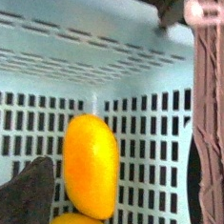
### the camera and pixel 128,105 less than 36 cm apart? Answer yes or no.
no

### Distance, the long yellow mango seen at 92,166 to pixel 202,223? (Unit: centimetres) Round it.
27 cm or so.

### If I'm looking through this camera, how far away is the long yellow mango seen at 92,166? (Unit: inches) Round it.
It's 17 in away.

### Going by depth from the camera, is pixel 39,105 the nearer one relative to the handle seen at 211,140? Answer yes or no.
no

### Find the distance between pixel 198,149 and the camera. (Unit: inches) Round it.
Estimated at 7 in.

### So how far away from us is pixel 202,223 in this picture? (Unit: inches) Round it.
The camera is 7 in from pixel 202,223.

